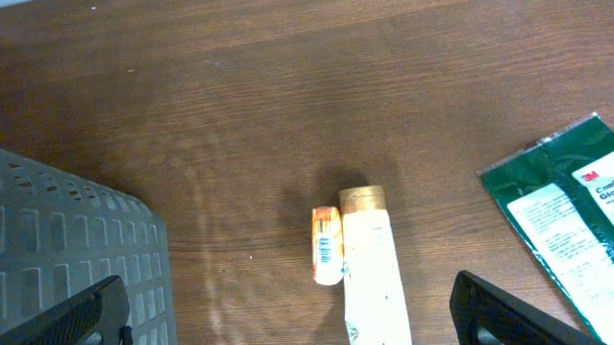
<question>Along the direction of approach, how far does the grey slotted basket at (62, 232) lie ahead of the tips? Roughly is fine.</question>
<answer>0.11 meters</answer>
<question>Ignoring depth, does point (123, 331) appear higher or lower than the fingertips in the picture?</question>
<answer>Lower</answer>
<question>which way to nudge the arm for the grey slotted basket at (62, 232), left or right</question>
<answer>Left</answer>
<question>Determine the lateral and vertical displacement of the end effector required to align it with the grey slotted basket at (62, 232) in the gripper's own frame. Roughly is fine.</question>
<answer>0.16 meters left and 0.06 meters down</answer>
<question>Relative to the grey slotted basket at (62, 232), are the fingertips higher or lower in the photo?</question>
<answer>Lower</answer>
